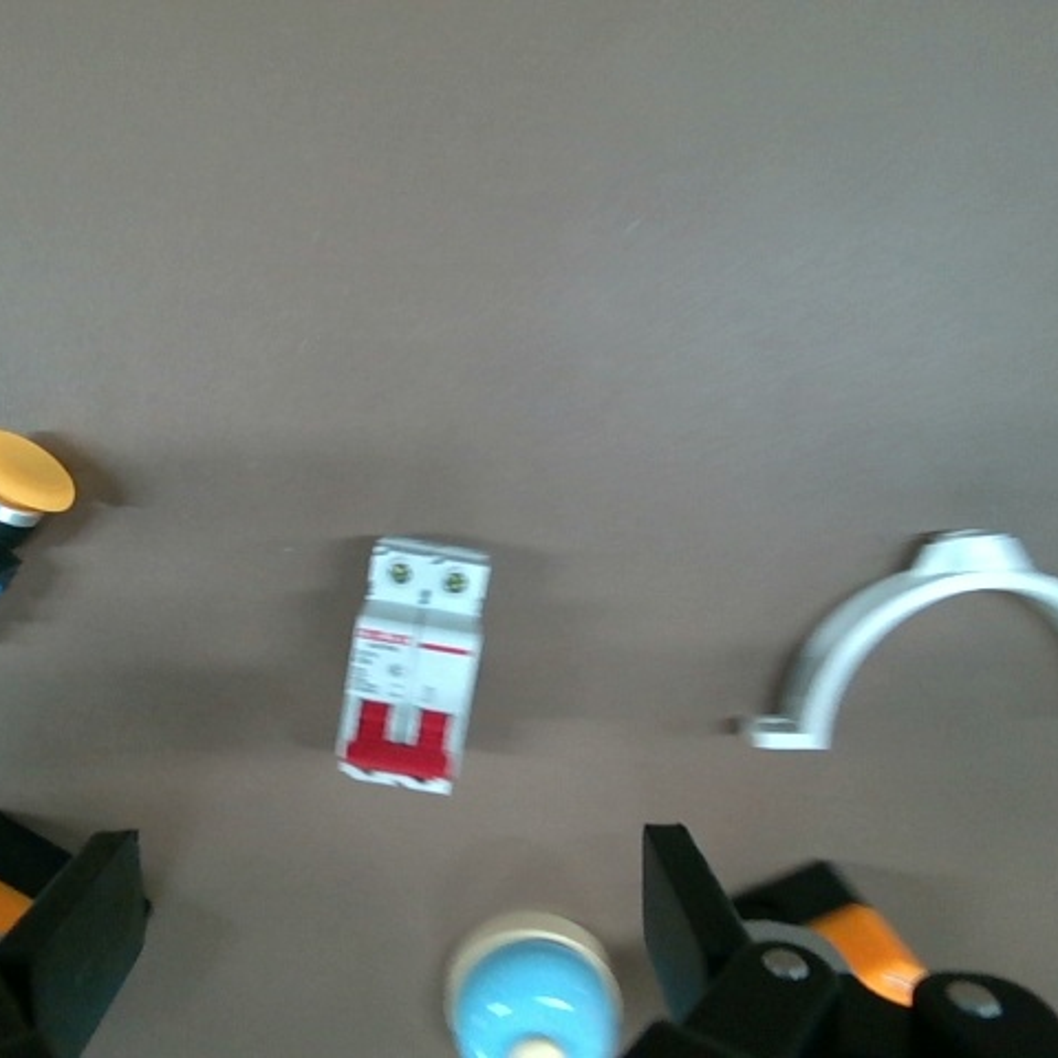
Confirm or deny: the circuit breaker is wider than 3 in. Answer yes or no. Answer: No
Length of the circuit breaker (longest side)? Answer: 3.0 in
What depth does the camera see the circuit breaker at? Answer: 9.8 in
